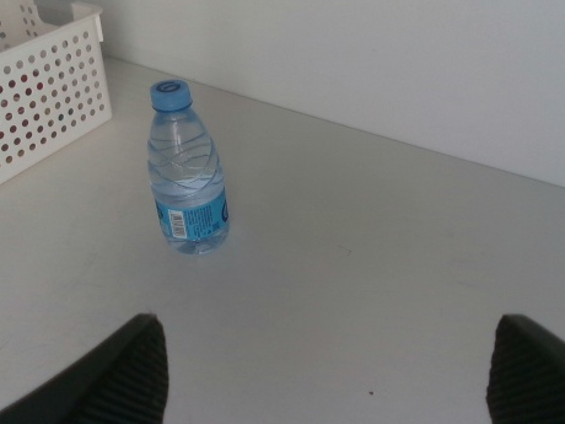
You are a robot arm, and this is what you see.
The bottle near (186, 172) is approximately 6.4 cm in width.
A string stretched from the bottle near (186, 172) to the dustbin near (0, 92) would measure 25.8 cm.
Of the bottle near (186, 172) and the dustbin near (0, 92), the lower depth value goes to the bottle.
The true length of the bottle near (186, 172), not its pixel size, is 16.7 cm.
